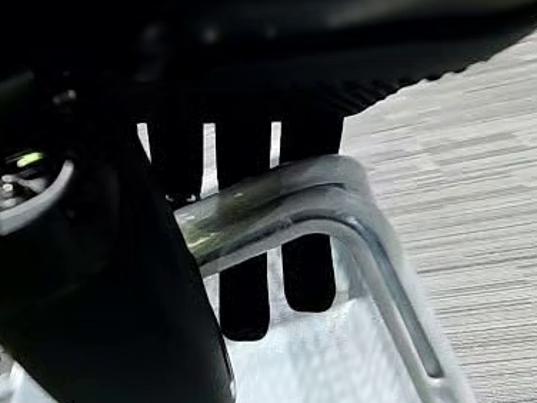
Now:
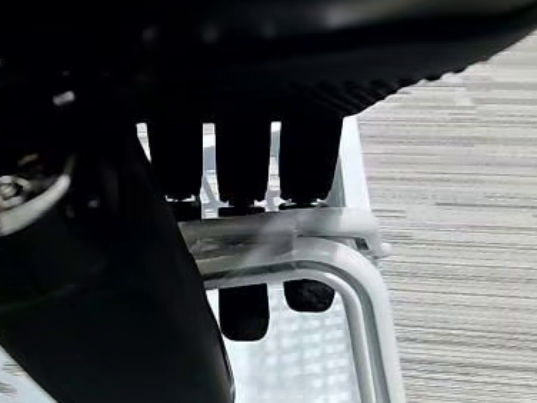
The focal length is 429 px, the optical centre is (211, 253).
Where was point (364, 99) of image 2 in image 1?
on the gripper
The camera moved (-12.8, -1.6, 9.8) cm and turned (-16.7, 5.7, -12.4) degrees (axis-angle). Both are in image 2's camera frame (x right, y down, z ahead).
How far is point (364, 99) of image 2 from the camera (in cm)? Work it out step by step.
Match in image 1: it moves with the camera, so can't triangulate
Estimated depth ≈ 7.3 cm
